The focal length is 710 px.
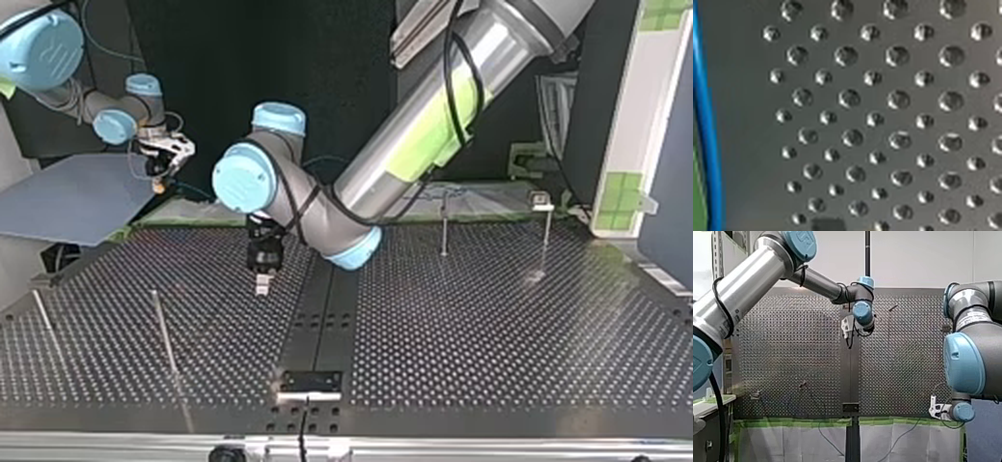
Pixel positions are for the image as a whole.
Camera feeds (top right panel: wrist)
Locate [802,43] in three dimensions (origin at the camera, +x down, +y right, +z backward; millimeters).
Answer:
(-29, -18, -293)

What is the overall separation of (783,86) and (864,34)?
0.140ft

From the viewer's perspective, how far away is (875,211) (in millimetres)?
335

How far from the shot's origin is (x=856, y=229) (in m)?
0.345

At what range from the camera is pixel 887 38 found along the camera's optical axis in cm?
28.6

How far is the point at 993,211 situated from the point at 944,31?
0.088 metres

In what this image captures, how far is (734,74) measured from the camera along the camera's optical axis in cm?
30.8

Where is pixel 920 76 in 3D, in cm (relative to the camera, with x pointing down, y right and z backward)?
(-1.5, 2.8, -29.5)

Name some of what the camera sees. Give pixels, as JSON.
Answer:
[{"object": "blue cable", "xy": [694, 38]}]

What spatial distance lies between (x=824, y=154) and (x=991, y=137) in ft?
0.233

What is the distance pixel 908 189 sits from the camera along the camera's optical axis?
325mm

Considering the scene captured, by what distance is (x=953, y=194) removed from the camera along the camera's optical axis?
1.055 ft

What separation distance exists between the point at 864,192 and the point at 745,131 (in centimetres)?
6.1

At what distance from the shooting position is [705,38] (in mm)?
301

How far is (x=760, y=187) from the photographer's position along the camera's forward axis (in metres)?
0.342
